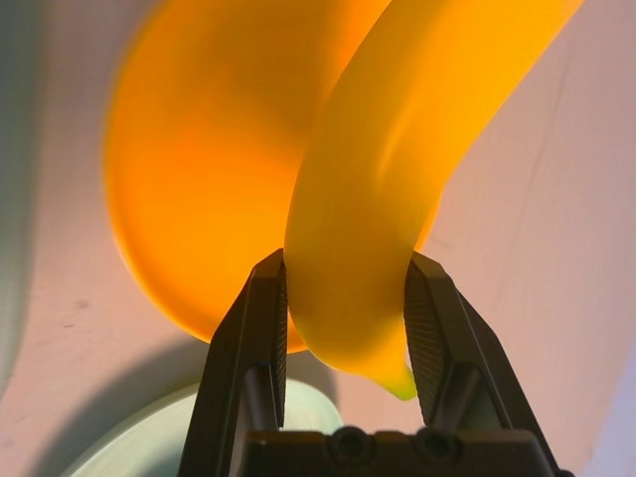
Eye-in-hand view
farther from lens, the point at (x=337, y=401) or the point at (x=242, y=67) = the point at (x=337, y=401)
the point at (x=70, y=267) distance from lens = 17 centimeters
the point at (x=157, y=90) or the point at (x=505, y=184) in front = the point at (x=157, y=90)
